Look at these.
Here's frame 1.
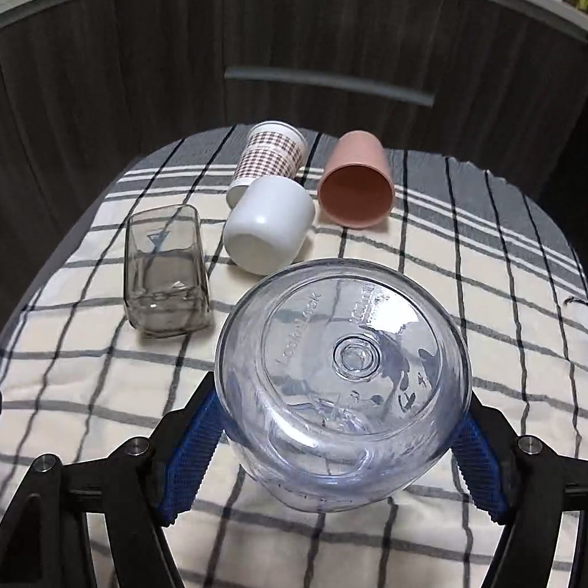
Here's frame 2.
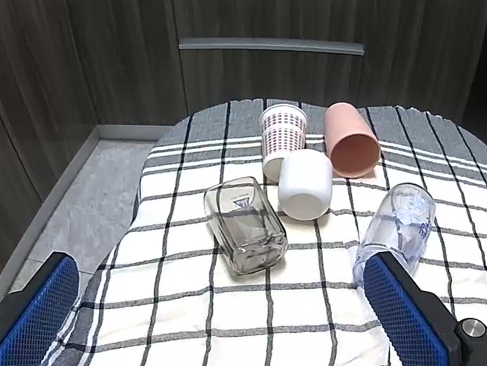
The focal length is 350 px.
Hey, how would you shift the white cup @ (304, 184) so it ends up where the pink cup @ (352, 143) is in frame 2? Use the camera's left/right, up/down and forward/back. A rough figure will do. right 9 cm, up 5 cm and forward 9 cm
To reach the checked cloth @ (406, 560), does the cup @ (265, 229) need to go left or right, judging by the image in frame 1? right
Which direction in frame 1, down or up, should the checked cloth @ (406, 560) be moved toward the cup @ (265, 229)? up
